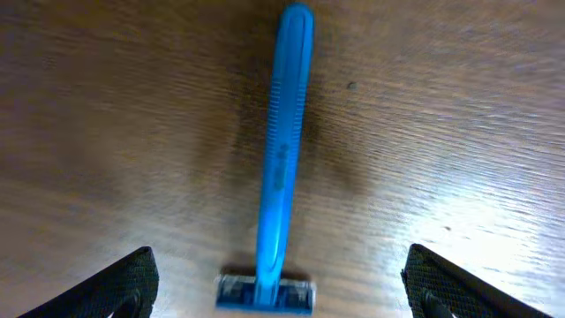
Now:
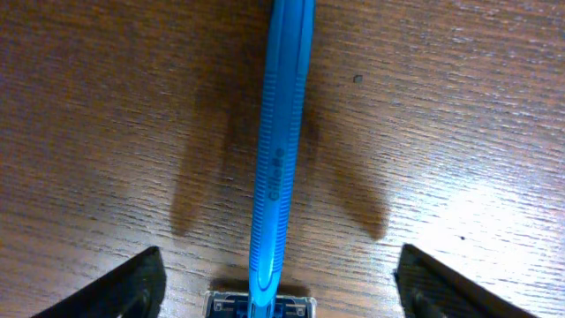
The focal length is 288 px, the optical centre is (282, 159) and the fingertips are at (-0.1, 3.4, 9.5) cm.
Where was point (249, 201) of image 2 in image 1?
[257, 194]
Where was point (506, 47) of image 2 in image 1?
[476, 59]
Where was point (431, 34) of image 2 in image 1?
[413, 47]
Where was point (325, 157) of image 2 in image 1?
[323, 154]
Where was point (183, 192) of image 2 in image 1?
[196, 184]
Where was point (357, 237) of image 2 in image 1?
[352, 227]
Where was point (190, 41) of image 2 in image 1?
[207, 53]
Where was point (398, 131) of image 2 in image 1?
[387, 131]
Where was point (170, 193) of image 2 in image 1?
[185, 185]
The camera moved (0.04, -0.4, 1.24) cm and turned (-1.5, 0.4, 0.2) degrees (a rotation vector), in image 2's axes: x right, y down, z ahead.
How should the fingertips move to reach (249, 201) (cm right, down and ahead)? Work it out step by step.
Match in image 1: (257, 194)
Lens distortion: small
Without the rotation = (257, 194) rotated by (1.5, -0.4, -0.2) degrees = (255, 186)
Parallax in y = 186 - 201 = -15 px
Pixels from centre = 186 - 159 = 27 px
Depth = (focal length * move down - pixels from centre * move ahead) / parallax = (288 * (-0.4) - 27 * 1.24) / (-15) = (-115.2 - 33.48) / (-15) = -148.68 / (-15) = 9.9 cm
Right of the camera = (x - centre x) * depth / focal length = (249 - 282) * 9.9 / 288 = -1.1 cm
Down from the camera = (y - centre y) * depth / focal length = (201 - 159) * 9.9 / 288 = 1.4 cm
From the fingertips = (right, down, depth) - fingertips = (-1.1, 1.4, 9.9) - (-0.1, 3.4, 9.5) = (-1.0, -2.0, 0.4) cm
Between the fingers? maybe
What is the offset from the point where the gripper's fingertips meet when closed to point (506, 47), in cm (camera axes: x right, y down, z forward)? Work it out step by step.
Match in image 1: (476, 59)
Lens distortion: small
Without the rotation = (476, 59) rotated by (1.5, -0.4, -0.2) degrees = (475, 50)
Parallax in x = 475 - 506 = -31 px
Pixels from centre = 475 - 282 = 193 px
Depth = (focal length * move right - pixels from centre * move ahead) / parallax = (288 * 0.04 - 193 * 1.24) / (-31) = (11.52 - 239.32) / (-31) = -227.8 / (-31) = 7.3 cm
Right of the camera = (x - centre x) * depth / focal length = (506 - 282) * 7.3 / 288 = 5.7 cm
Down from the camera = (y - centre y) * depth / focal length = (47 - 159) * 7.3 / 288 = -2.8 cm
From the fingertips = (right, down, depth) - fingertips = (5.7, -2.8, 7.3) - (-0.1, 3.4, 9.5) = (5.8, -6.2, -2.2) cm
Between the fingers? no
